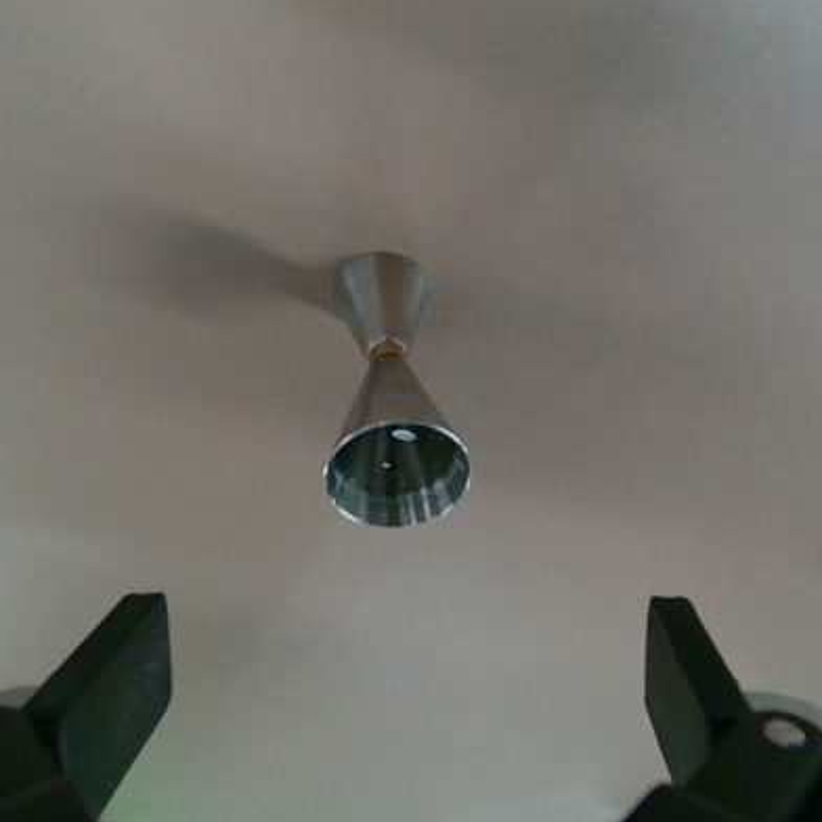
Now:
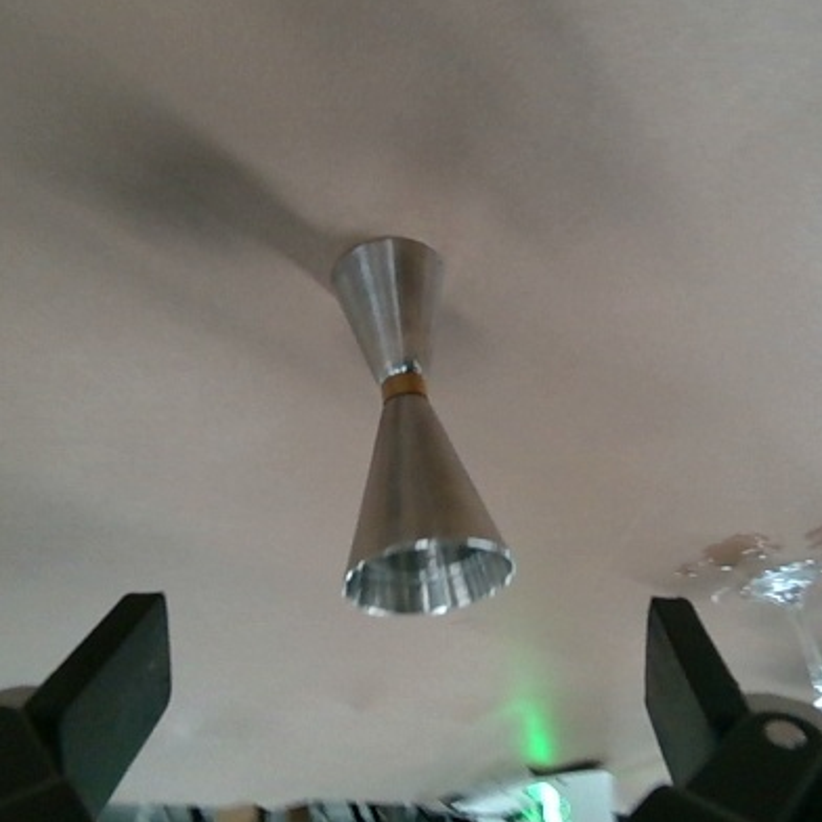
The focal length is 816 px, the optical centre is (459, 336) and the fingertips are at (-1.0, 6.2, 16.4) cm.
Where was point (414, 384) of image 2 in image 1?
[392, 349]
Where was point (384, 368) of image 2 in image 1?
[369, 345]
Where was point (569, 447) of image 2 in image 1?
[648, 425]
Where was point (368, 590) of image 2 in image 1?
[342, 500]
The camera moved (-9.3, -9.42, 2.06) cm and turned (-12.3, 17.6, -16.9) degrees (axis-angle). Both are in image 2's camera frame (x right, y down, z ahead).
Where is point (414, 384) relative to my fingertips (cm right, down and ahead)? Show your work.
In image 1: (392, 349)
Lens distortion: small
With the camera's turn undone = (392, 349) rotated by (12.3, -17.6, 16.9) degrees = (149, 105)
Disparity in y = 105 - 384 = -279 px
Pixels from centre = 105 - 336 = -231 px
Depth = (focal length × move down - pixels from centre × move ahead) / disparity = (816 × (-9.42) - (-231) × 2.06) / (-279) = (-7686.72 - (-475.86)) / (-279) = -7210.86 / (-279) = 25.8 cm
Right of the camera = (x - centre x) × depth / focal length = (414 - 459) × 25.8 / 816 = -1.4 cm
Down from the camera = (y - centre y) × depth / focal length = (384 - 336) × 25.8 / 816 = 1.5 cm
From the fingertips = (right, down, depth) - fingertips = (-1.4, 1.5, 25.8) - (-1.0, 6.2, 16.4) = (-0.4, -4.7, 9.4) cm
Between the fingers? no
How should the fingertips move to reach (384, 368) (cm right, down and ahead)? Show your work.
In image 1: (369, 345)
Lens distortion: small
With the camera's turn undone = (369, 345) rotated by (12.3, -17.6, 16.9) degrees = (124, 92)
Disparity in y = 92 - 368 = -276 px
Pixels from centre = 92 - 336 = -244 px
Depth = (focal length × move down - pixels from centre × move ahead) / disparity = (816 × (-9.42) - (-244) × 2.06) / (-276) = (-7686.72 - (-502.64)) / (-276) = -7184.08 / (-276) = 26.0 cm
Right of the camera = (x - centre x) × depth / focal length = (384 - 459) × 26.0 / 816 = -2.4 cm
Down from the camera = (y - centre y) × depth / focal length = (368 - 336) × 26.0 / 816 = 1.0 cm
From the fingertips = (right, down, depth) - fingertips = (-2.4, 1.0, 26.0) - (-1.0, 6.2, 16.4) = (-1.4, -5.2, 9.6) cm
Between the fingers? no
